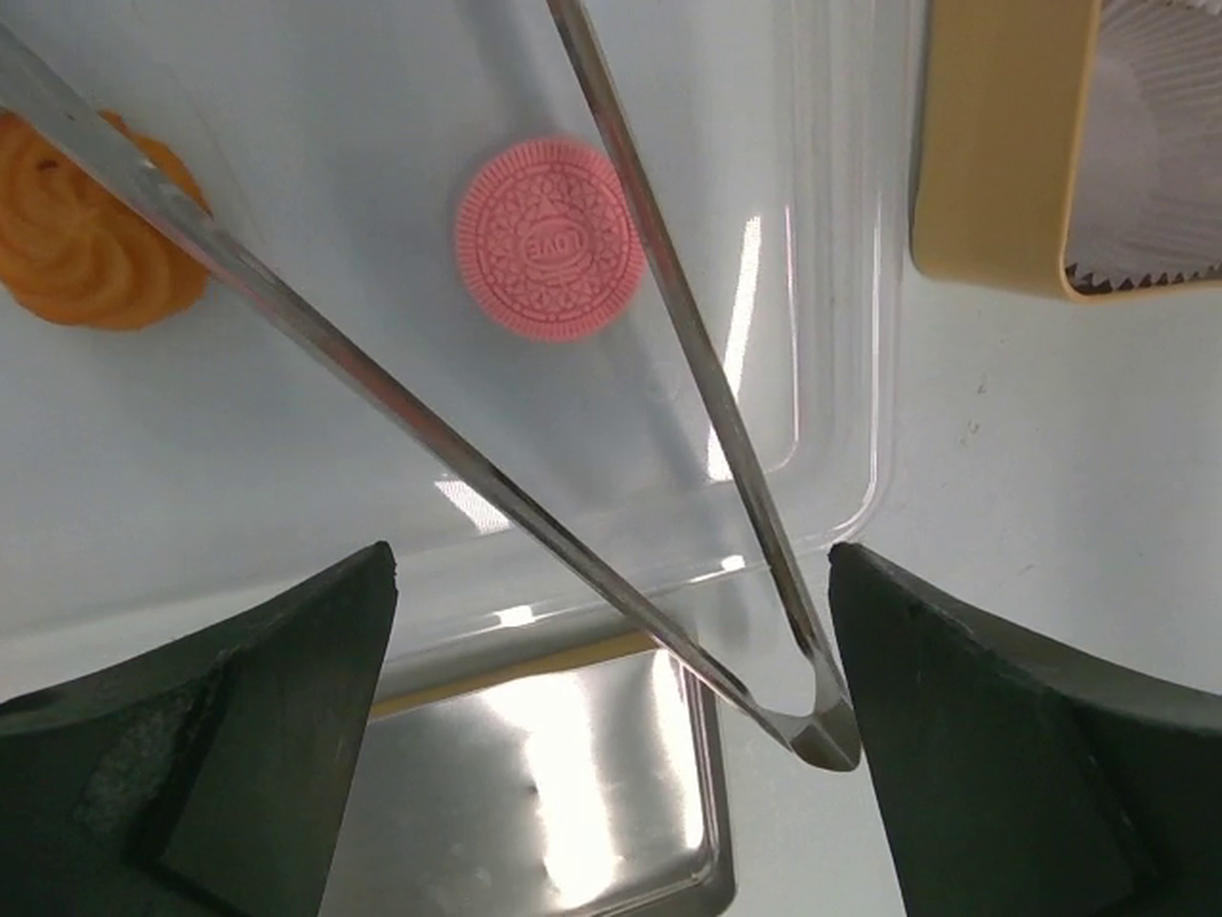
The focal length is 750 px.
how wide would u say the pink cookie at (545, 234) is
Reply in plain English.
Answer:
It measures about 0.041 meters.
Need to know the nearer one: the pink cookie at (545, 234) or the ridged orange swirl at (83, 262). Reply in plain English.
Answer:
The ridged orange swirl is closer.
